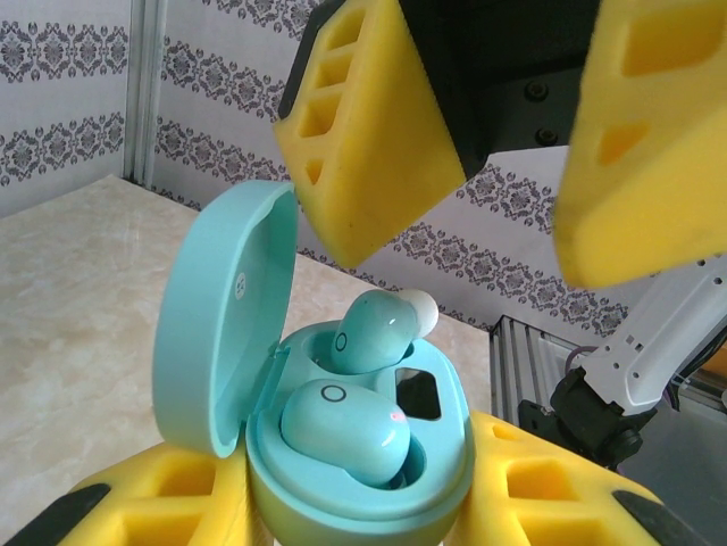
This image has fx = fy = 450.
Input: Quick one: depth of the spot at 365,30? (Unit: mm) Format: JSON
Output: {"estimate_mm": 100}
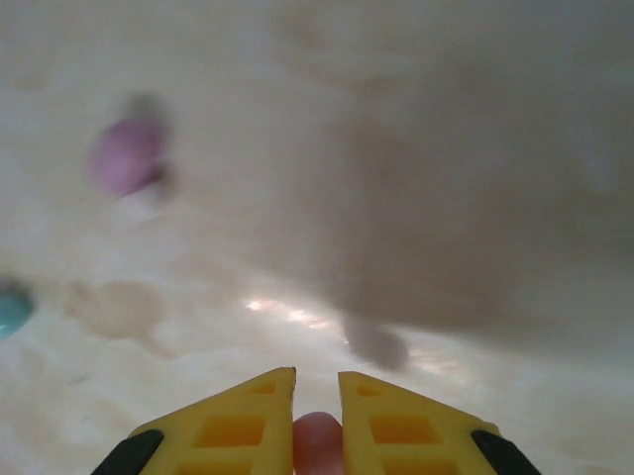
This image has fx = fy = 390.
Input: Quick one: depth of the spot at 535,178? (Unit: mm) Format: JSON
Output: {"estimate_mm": 85}
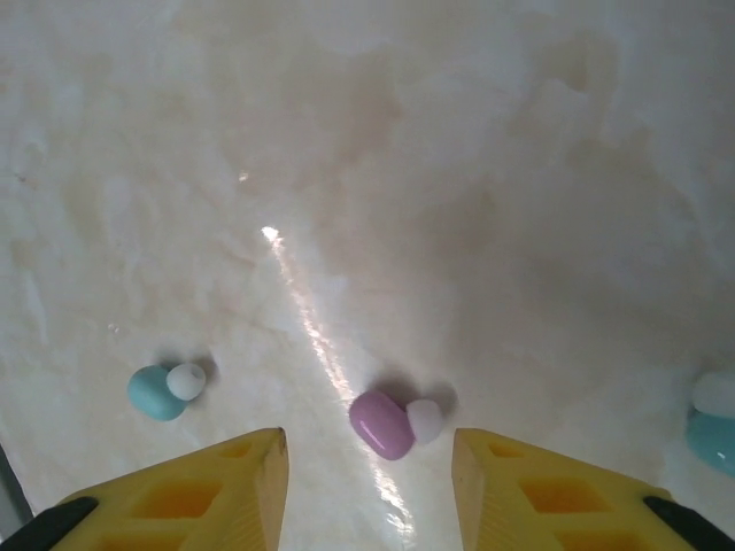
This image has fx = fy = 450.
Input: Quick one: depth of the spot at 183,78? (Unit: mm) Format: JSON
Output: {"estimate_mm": 144}
